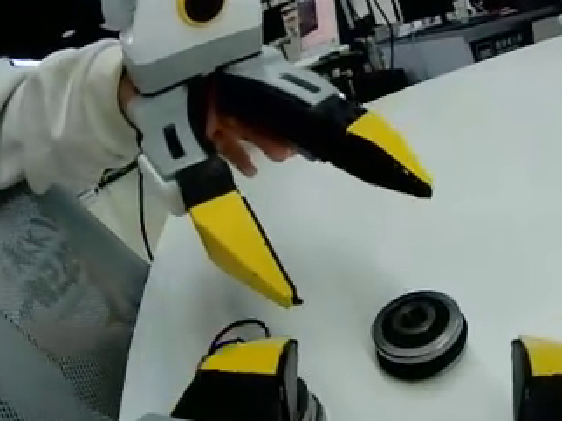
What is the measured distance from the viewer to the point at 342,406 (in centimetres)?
15.0

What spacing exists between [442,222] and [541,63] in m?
0.50

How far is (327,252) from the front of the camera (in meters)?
0.27

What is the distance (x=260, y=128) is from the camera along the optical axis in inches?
8.50

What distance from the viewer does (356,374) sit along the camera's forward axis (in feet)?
0.53

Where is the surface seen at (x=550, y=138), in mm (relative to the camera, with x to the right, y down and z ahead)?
(241, -62, 265)

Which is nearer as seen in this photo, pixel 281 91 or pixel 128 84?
pixel 281 91

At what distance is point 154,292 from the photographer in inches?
13.15

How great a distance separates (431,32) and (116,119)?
7.728 ft

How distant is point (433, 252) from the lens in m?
0.21

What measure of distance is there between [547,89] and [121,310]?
562 millimetres

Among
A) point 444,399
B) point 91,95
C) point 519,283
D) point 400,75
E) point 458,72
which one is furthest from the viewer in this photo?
point 400,75

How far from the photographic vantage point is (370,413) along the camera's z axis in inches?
5.50

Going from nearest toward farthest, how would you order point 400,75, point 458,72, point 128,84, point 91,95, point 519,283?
1. point 519,283
2. point 128,84
3. point 91,95
4. point 458,72
5. point 400,75

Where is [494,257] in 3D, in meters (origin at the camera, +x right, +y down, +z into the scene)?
(0.118, 0.030, 0.182)

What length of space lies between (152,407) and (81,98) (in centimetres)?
20.2

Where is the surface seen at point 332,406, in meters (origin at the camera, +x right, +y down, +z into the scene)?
(0.017, 0.090, 0.153)

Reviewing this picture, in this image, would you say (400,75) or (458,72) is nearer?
(458,72)

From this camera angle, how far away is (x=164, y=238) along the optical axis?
0.45 m

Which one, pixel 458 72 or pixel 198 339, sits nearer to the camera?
pixel 198 339

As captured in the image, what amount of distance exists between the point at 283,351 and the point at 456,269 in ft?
0.43

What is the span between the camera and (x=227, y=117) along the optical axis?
0.23 meters

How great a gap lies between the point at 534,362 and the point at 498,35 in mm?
2296
